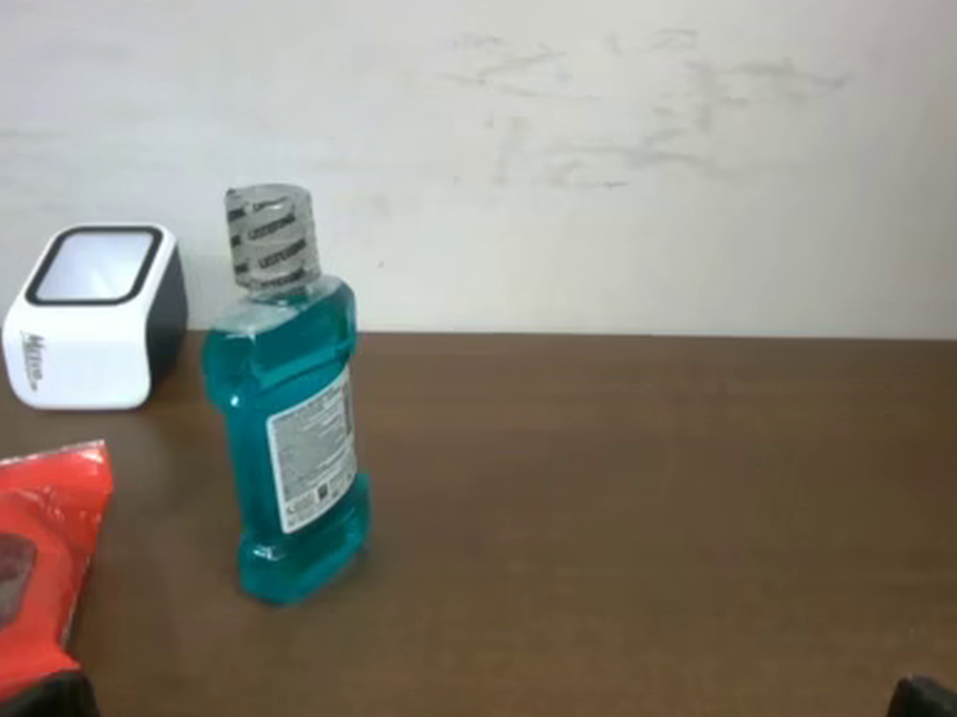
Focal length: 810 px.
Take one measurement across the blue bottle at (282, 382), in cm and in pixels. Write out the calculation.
Real size: about 17.6 cm
Opposite edges: (268, 188), (299, 599)
Size in pixels = sqrt((299 - 268)^2 + (599 - 188)^2) = 412 px
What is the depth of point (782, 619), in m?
0.353
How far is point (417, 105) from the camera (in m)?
0.553
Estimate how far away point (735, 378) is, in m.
0.562
